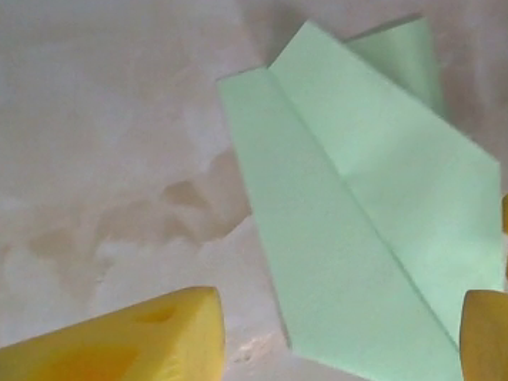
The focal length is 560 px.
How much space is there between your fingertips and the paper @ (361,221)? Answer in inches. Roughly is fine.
5

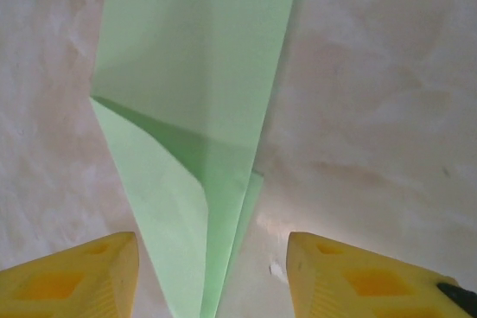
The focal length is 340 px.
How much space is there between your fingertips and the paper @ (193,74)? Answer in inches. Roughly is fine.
3

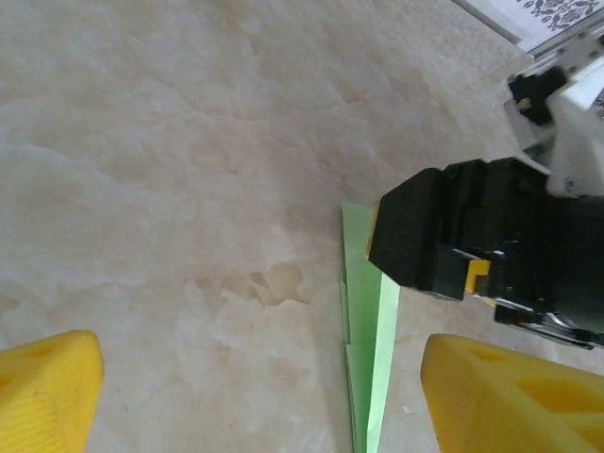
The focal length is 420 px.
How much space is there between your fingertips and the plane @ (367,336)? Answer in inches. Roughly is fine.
8

